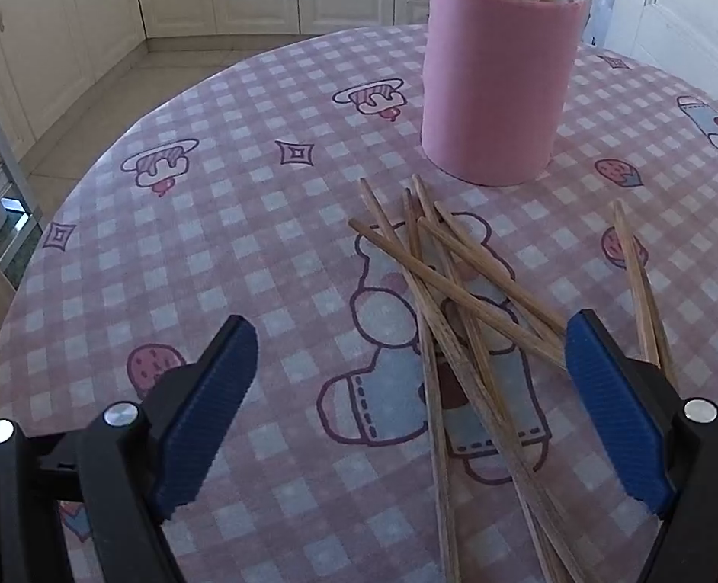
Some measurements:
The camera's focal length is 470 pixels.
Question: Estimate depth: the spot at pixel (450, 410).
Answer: 0.173m

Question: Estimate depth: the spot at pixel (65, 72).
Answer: 1.406m

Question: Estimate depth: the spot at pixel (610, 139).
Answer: 0.271m

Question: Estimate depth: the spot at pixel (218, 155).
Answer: 0.270m

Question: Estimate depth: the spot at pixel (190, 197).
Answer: 0.248m

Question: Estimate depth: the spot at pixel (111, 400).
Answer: 0.176m

